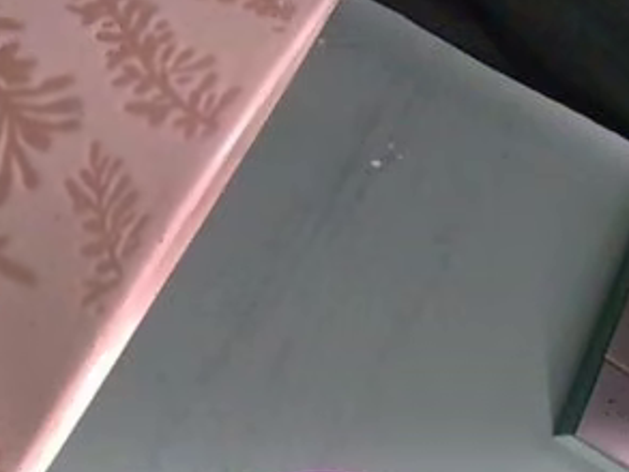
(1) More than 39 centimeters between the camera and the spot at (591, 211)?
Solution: Yes
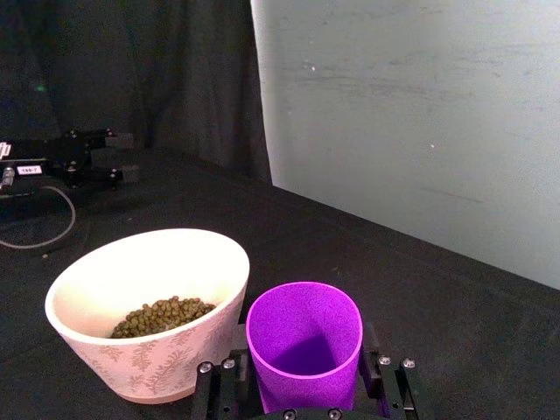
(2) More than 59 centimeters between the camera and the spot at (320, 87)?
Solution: Yes
